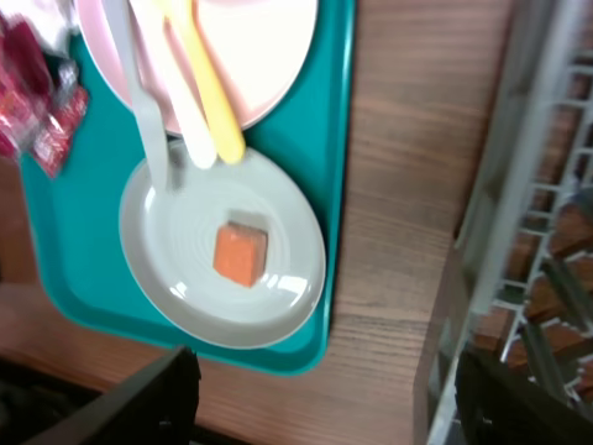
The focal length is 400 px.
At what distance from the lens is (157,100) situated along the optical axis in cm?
30.7

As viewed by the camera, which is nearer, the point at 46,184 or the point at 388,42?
the point at 388,42

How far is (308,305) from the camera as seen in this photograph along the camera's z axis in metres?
0.333

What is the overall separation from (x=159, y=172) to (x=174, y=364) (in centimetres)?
25.7

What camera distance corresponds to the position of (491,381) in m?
0.074

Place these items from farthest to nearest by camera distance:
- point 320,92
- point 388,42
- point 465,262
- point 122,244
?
1. point 122,244
2. point 320,92
3. point 388,42
4. point 465,262

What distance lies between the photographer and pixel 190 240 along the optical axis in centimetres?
36.2

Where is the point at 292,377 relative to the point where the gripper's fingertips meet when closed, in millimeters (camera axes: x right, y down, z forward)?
(-11, 114, 289)

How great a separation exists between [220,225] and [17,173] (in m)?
0.228

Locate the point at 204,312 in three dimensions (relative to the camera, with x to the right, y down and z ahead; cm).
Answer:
(-8.5, 8.4, 38.1)

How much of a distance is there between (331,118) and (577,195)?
0.168 metres

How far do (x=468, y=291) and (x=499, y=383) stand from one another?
0.146 meters

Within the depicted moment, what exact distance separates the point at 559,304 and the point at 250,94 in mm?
267

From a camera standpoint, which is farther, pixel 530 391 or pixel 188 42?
pixel 188 42

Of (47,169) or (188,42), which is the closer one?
(188,42)

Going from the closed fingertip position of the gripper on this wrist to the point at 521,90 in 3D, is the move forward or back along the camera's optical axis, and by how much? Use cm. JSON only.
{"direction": "forward", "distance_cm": 8.6}

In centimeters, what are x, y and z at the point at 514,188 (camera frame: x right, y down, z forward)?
(9.8, -1.5, 17.3)

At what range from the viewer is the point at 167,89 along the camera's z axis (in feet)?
0.993

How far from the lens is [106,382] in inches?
18.76

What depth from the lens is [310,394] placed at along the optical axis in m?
0.383

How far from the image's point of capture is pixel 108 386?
478 mm

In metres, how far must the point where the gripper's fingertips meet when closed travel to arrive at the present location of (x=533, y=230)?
0.215

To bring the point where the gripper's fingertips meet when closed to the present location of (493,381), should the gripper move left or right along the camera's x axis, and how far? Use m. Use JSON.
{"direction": "right", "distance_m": 0.030}

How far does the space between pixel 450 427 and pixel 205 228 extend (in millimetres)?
239

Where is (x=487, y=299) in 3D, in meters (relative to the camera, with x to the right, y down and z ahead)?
(0.095, 0.039, 0.193)

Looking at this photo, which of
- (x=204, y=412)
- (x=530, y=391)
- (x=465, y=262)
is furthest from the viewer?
(x=204, y=412)

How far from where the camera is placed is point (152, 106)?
0.306 m
